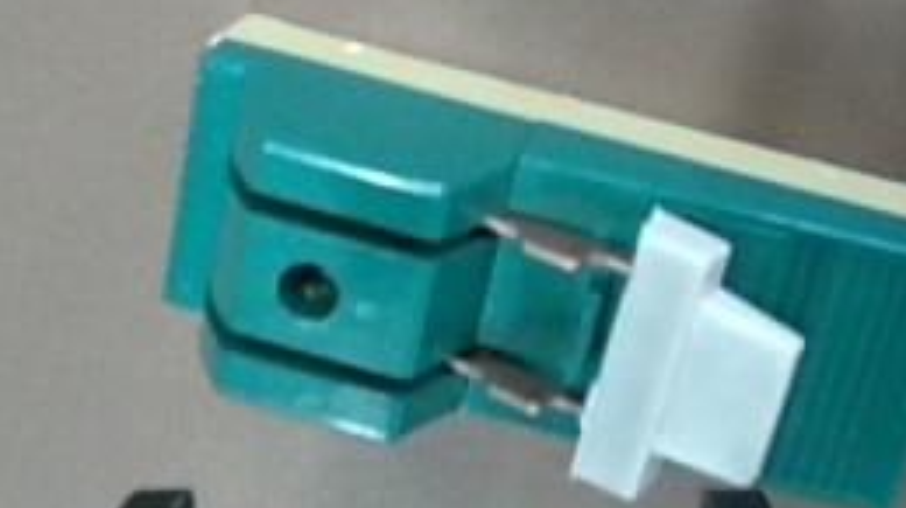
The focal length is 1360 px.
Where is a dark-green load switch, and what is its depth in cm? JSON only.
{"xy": [421, 243], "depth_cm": 18.1}
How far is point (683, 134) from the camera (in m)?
0.209
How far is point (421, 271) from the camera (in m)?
0.180
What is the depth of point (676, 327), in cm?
17.8
